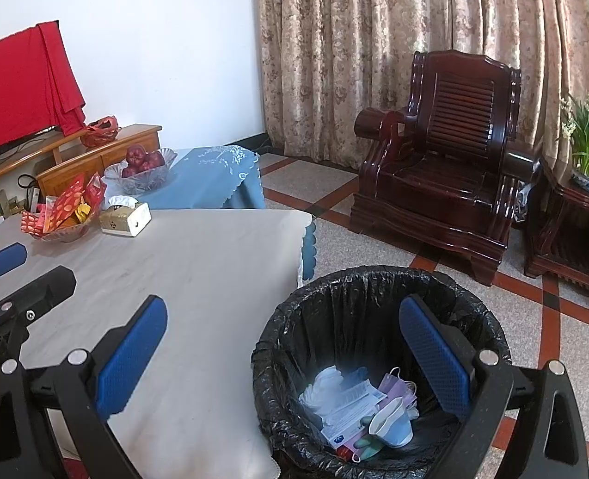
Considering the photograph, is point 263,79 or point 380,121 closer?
point 380,121

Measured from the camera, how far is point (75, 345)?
341mm

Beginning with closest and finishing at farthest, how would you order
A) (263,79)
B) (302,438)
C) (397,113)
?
1. (302,438)
2. (397,113)
3. (263,79)

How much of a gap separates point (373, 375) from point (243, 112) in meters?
2.517

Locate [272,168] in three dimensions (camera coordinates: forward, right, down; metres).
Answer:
(2.278, -0.179, -0.580)

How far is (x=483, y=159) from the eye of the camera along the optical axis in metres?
1.287

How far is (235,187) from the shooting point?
1.080 metres

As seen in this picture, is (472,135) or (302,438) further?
(472,135)

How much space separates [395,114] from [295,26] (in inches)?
51.75

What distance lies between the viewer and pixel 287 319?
0.374 metres

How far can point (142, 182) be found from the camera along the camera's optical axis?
773mm

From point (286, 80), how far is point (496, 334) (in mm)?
2342

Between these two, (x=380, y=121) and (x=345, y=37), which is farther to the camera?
(x=345, y=37)

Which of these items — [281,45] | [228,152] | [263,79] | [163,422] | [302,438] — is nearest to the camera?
[302,438]

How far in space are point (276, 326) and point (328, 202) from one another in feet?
4.760

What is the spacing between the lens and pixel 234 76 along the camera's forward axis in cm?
219.7

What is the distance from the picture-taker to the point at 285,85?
2127mm

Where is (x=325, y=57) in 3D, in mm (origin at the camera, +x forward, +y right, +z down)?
(1862, 252, -1402)

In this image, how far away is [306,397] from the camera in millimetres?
424

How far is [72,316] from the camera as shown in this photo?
391 millimetres

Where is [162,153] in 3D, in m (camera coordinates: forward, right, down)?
(0.900, -0.468, -0.300)

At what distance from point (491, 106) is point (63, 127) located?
2.355 m

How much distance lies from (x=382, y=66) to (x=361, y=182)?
3.206 feet
